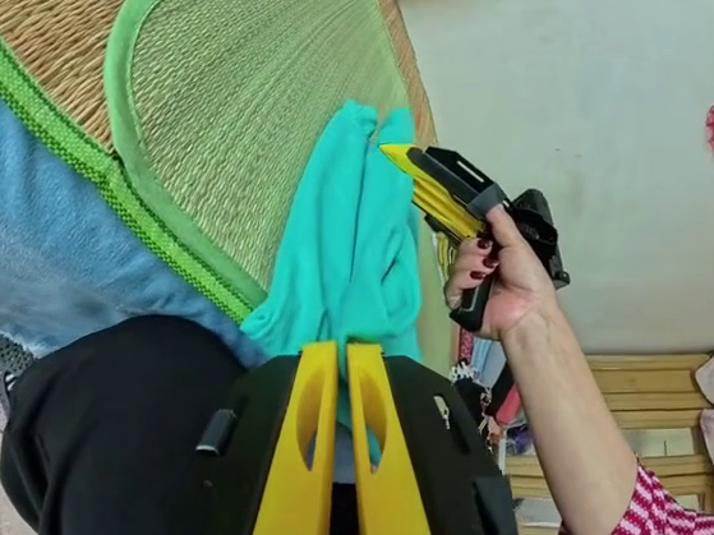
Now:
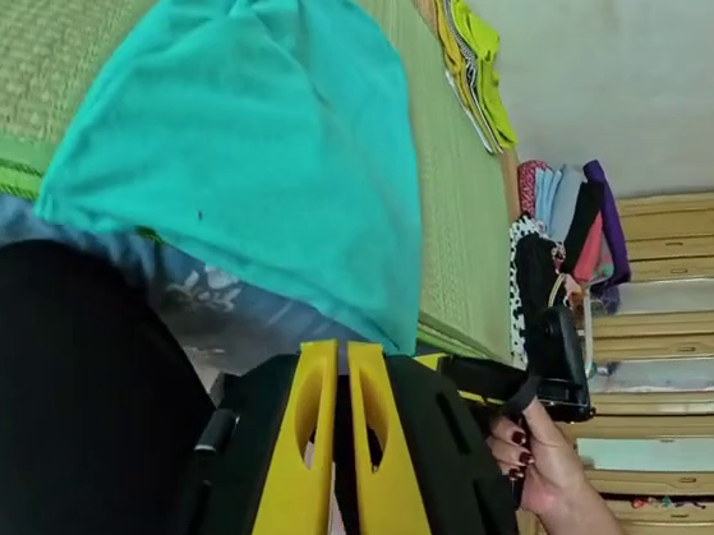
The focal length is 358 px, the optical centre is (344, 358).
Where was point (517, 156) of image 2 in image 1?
hidden
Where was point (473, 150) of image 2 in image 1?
[438, 304]
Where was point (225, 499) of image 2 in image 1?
on the gripper
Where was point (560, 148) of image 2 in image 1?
hidden
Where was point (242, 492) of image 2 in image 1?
on the gripper
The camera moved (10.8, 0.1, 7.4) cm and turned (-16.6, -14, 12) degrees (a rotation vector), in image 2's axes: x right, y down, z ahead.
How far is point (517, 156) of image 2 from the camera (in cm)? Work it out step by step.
In image 1: hidden, so can't triangulate
Estimated depth: about 120.7 cm
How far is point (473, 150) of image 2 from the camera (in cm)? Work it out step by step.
In image 1: (438, 304)
Lens distortion: too large to triangulate
Estimated depth: about 68.5 cm
